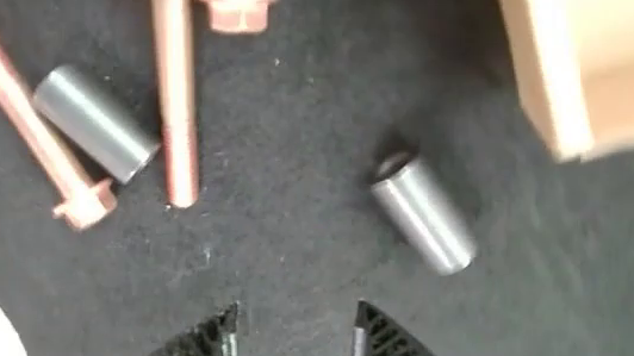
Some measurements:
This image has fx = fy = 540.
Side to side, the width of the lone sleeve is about 1.9 cm.
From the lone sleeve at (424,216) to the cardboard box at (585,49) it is 6.4 cm.
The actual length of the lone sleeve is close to 4.7 cm.
